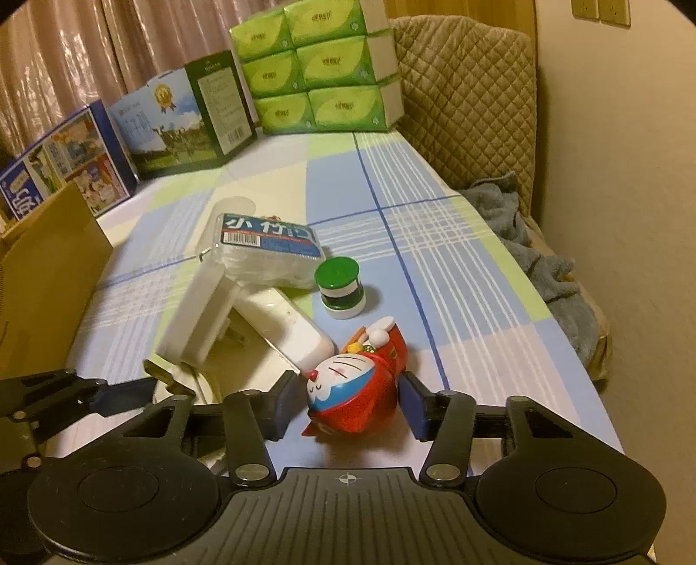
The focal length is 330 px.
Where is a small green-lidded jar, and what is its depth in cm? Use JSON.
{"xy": [342, 291], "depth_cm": 21.5}
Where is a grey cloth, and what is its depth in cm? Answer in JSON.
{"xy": [494, 199], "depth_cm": 66.6}
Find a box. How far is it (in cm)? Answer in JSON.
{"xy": [189, 120], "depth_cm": 44.5}
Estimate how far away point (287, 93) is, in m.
0.484
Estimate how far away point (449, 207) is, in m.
0.307
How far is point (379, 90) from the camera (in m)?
0.417
